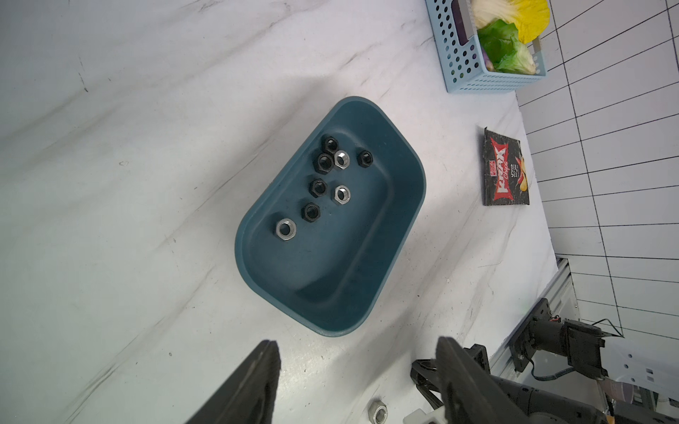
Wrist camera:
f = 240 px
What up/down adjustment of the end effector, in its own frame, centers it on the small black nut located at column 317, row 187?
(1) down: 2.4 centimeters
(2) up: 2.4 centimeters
1

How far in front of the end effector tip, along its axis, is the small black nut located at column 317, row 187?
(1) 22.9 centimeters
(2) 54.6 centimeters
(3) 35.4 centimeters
1

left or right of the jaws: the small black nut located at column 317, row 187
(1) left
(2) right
1

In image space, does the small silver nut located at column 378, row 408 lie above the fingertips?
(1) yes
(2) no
2

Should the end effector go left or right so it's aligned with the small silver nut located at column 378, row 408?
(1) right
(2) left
1

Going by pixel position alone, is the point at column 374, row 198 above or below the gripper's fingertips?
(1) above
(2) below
1

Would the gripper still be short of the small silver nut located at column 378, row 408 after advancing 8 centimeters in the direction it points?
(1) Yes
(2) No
1

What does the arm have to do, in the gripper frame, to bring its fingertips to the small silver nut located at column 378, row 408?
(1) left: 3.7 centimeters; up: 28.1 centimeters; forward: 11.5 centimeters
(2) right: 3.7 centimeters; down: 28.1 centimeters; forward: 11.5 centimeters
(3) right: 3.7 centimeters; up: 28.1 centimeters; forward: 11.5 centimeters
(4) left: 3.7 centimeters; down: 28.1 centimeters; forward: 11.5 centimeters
2

